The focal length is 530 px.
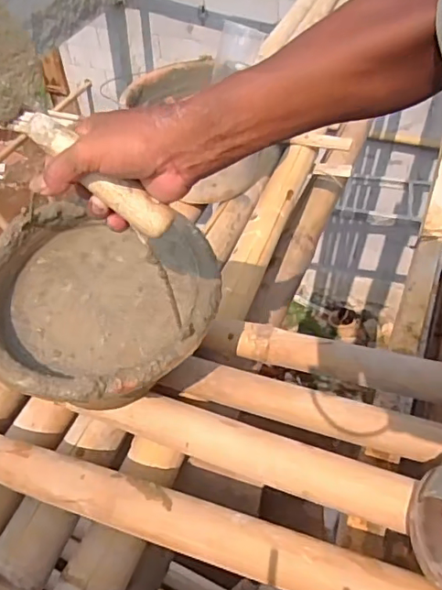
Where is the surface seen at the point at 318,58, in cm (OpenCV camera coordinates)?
(6.9, -16.8, 36.1)

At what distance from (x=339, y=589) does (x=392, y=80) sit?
458 mm

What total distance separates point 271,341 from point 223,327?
0.07 metres

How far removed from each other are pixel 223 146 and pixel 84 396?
270 millimetres

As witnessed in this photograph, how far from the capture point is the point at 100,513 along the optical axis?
1.986 ft

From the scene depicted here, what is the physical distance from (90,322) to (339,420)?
311mm

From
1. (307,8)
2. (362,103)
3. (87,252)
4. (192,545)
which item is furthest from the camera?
(307,8)

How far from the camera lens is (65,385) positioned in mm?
503

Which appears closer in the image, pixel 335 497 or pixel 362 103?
pixel 362 103

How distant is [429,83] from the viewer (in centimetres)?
37.6

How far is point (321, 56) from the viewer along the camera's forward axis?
0.36 metres

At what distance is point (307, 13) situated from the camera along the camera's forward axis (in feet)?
5.58

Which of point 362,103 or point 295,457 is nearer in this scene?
point 362,103

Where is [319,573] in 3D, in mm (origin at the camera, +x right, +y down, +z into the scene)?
(94, 261, 539)

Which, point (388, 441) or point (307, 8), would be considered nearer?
point (388, 441)

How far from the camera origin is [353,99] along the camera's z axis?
373 millimetres

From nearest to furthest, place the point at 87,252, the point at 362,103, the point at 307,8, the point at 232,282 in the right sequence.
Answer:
1. the point at 362,103
2. the point at 87,252
3. the point at 232,282
4. the point at 307,8

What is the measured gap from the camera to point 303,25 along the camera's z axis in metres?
1.67

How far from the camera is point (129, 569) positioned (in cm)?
63.1

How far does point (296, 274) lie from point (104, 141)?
32.14 inches

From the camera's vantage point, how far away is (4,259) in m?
0.57

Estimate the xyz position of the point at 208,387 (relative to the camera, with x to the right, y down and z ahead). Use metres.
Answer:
(-0.017, 0.114, 0.697)

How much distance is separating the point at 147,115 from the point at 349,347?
45.2 cm
